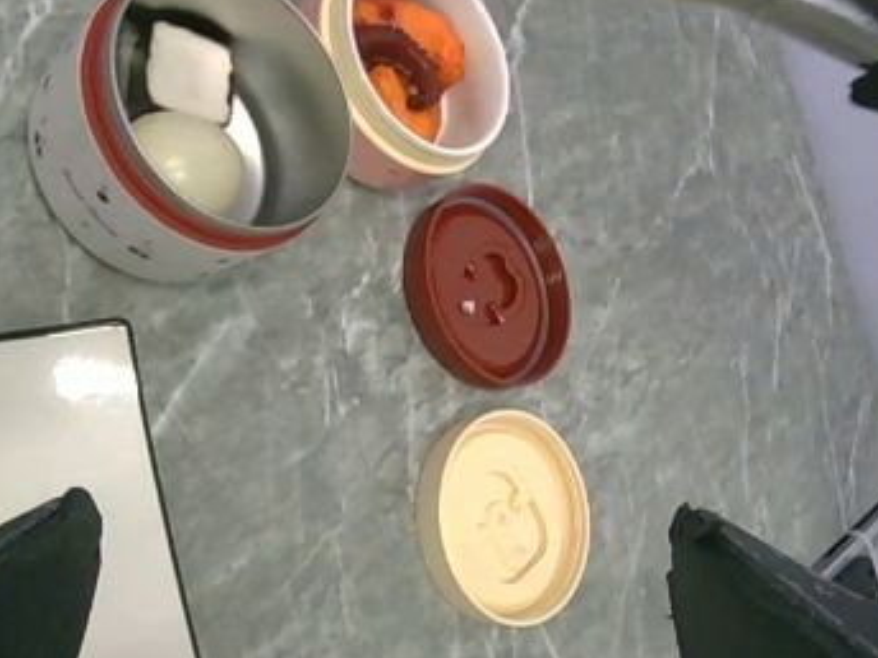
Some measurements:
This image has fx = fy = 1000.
Looking at the image, how far left or right of the fingertips is the glossy red lid at (488, 297)?
(a) 41 mm to the right (b) 41 mm to the left
a
how much further does the gripper need to advance to be level with the glossy red lid at (488, 297)
(a) 336 mm (b) 173 mm (c) 652 mm (d) 89 mm
a
